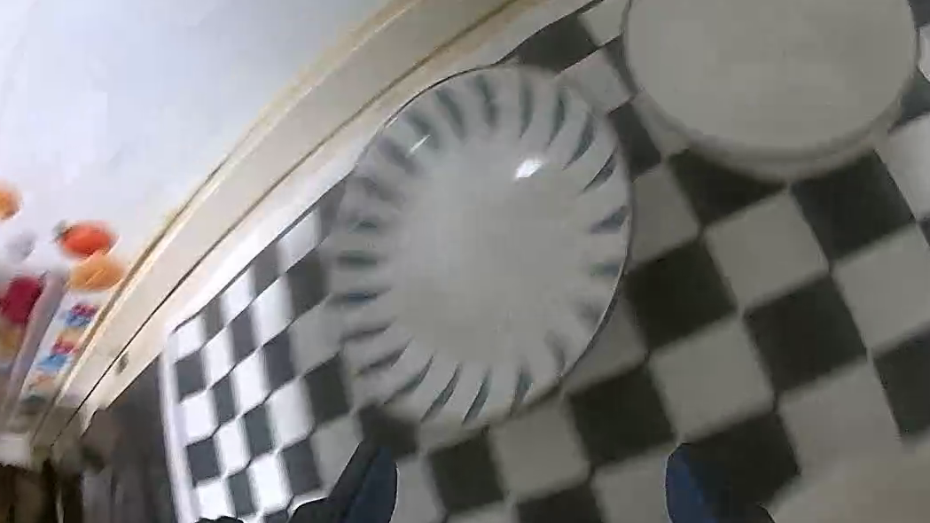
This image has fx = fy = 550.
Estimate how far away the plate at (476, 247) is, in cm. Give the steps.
True span ~ 18.0 cm
Opposite edges: (410, 420), (544, 73)
Apparent span = sqrt((544 - 410)**2 + (420 - 73)**2) = 372 px
Depth = focal length * true span / apparent span = 550 * 18.0 / 372 = 26.6 cm
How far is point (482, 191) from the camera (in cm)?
27.2
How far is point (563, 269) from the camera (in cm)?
24.6
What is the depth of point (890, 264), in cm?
18.0
